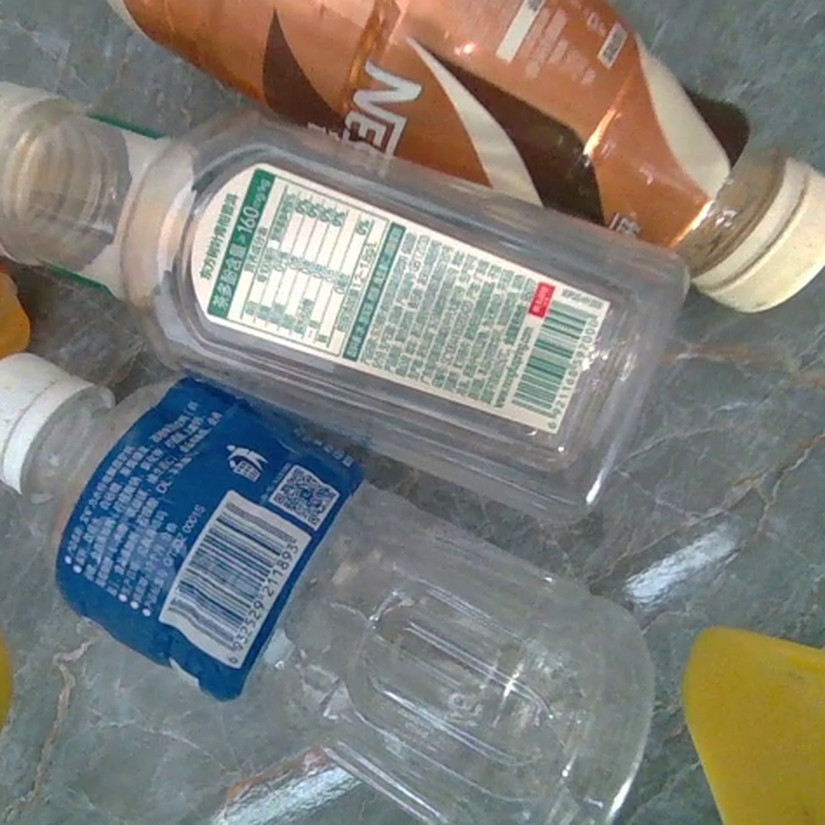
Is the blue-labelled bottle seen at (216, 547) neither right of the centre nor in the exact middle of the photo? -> yes
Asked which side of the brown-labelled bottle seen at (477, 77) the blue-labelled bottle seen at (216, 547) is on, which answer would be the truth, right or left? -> left
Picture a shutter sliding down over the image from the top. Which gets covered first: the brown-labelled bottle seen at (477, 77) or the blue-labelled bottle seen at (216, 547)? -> the brown-labelled bottle
